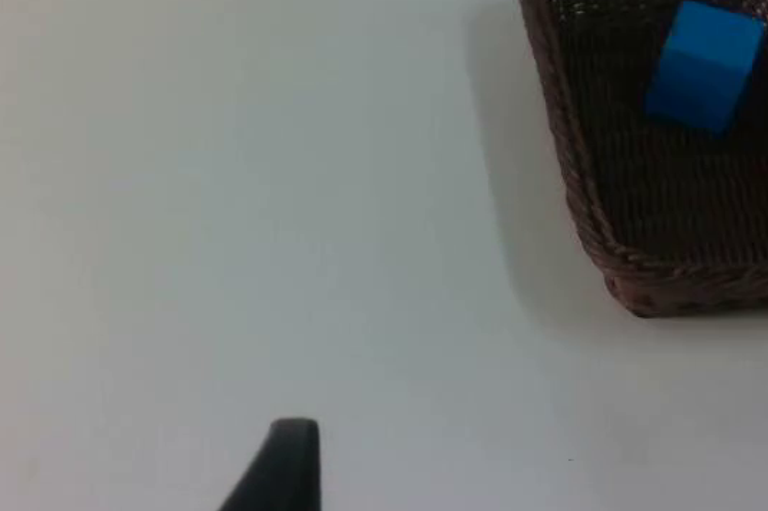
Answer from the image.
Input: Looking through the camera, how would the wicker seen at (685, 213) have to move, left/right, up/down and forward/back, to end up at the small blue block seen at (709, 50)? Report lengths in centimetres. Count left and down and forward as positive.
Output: -1.5, -9.2, +0.4
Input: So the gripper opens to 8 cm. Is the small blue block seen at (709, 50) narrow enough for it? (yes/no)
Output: Yes.
